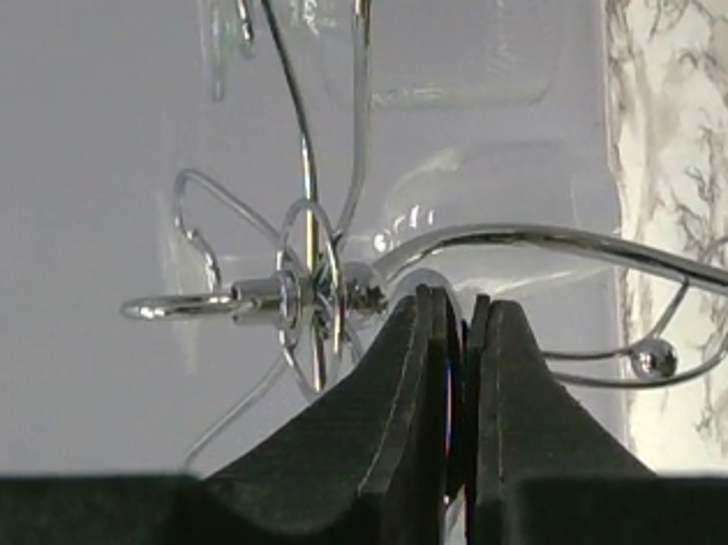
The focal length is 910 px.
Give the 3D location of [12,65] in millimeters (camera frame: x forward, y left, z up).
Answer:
(553, 201, 121)

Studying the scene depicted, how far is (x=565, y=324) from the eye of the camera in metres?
0.659

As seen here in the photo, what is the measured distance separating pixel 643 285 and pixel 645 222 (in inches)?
1.77

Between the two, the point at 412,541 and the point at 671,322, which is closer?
the point at 412,541

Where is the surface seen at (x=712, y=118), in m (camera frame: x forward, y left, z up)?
(0.556, -0.225, 0.099)

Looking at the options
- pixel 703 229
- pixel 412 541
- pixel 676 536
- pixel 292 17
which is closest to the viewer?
pixel 676 536

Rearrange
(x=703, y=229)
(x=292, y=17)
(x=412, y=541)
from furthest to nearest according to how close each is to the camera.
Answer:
(x=292, y=17) → (x=703, y=229) → (x=412, y=541)

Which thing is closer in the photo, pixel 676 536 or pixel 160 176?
pixel 676 536

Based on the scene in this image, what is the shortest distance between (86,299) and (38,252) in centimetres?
3.8

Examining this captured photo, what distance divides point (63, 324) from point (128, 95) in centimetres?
14.1

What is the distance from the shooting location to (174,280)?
0.577m

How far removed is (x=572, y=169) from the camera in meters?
0.670

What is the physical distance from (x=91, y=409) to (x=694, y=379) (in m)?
0.373

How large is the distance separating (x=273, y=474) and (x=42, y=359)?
0.503 metres

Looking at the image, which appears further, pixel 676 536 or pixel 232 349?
pixel 232 349

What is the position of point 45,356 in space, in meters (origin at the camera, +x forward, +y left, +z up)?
(0.552, 0.178, -0.046)

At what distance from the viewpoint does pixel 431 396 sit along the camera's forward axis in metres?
0.105

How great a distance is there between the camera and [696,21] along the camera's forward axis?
1.868 ft

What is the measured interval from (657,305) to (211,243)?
0.994ft

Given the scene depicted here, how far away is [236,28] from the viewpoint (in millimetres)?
595

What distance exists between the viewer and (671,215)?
600mm

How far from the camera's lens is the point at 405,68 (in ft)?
2.069

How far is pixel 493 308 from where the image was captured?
0.134m
